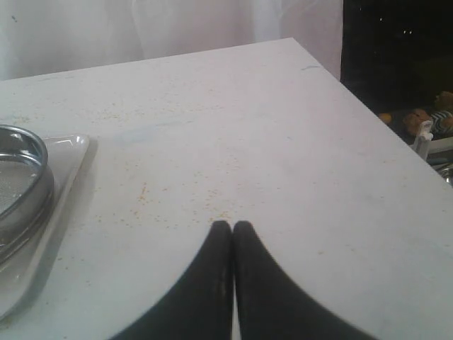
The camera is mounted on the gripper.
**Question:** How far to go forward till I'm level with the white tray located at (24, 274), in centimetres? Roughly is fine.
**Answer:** 14cm

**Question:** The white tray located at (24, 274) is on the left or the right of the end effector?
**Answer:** left

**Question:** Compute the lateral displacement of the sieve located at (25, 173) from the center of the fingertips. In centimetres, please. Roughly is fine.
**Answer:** 23cm left

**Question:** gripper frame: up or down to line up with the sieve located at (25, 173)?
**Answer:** down

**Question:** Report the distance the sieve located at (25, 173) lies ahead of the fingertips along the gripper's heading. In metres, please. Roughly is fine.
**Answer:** 0.27m

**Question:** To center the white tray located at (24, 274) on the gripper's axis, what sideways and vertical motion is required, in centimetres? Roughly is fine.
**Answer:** 17cm left and 12cm down

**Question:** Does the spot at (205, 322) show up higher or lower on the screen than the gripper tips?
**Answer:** lower

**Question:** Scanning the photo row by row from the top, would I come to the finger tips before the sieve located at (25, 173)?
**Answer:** no

